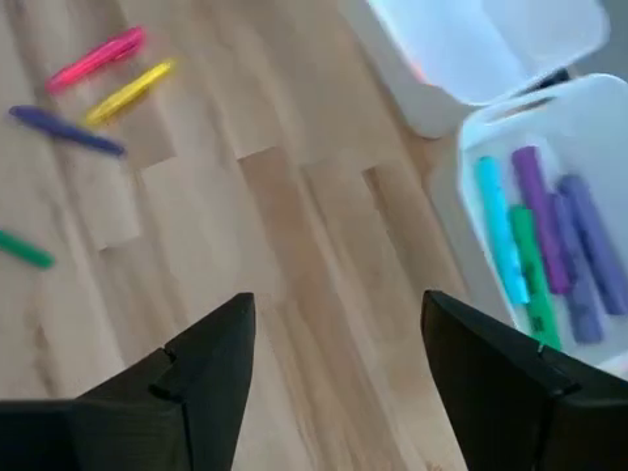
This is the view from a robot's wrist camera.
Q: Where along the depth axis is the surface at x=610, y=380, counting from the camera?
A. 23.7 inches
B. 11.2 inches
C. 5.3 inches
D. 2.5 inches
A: D.
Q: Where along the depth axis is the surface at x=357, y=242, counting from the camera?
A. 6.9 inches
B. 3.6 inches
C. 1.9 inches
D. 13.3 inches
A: D.
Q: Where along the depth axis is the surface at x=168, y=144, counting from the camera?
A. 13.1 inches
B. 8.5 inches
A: A.
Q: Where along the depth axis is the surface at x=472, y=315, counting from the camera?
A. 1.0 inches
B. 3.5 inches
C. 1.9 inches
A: B.
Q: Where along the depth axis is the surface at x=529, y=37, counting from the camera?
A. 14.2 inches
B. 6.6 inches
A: A.
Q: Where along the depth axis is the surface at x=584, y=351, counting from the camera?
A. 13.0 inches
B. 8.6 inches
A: A.
